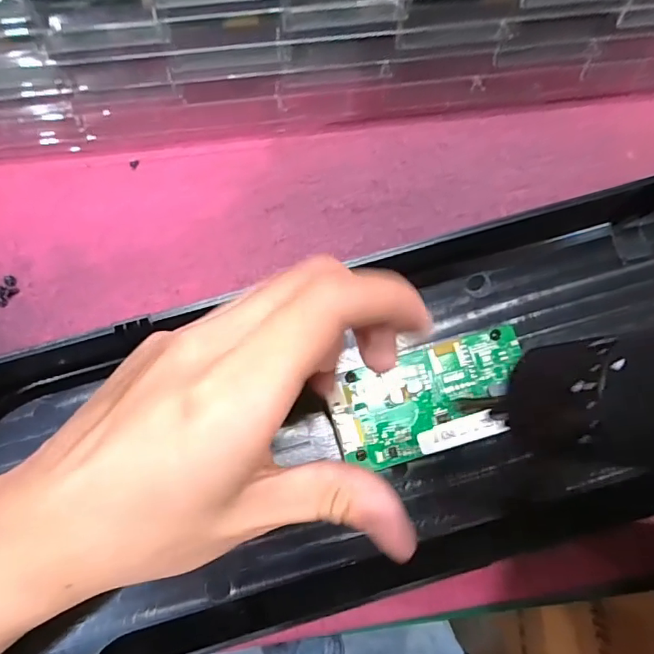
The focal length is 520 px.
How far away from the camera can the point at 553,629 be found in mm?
746

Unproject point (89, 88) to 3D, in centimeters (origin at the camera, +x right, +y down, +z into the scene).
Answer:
(-11.2, -11.0, 24.8)

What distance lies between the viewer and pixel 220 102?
0.275 m

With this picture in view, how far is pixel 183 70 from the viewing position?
0.261 m

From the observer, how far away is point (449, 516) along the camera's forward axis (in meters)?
0.240

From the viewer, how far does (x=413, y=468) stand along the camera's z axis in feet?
0.801

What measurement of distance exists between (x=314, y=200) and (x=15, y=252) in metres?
0.155

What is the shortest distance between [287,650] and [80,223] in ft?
1.066

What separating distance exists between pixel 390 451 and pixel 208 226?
0.477ft

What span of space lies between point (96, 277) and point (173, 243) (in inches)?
1.69

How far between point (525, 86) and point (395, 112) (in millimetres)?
71

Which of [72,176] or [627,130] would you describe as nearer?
[72,176]

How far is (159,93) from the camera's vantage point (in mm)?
263

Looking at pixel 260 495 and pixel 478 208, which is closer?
pixel 260 495

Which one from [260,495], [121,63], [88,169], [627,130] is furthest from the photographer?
[627,130]

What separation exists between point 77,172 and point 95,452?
18.6 centimetres

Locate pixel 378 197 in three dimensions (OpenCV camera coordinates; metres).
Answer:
(0.025, -0.066, 0.288)

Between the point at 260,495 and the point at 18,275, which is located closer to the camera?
the point at 260,495

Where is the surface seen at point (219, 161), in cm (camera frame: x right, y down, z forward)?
(-5.8, -8.5, 28.1)

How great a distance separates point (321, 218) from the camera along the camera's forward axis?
11.00 inches

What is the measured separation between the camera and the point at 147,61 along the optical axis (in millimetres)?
253

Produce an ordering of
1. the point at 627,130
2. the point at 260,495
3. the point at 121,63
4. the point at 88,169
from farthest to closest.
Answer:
the point at 627,130
the point at 88,169
the point at 121,63
the point at 260,495

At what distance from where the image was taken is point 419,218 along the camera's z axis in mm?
286
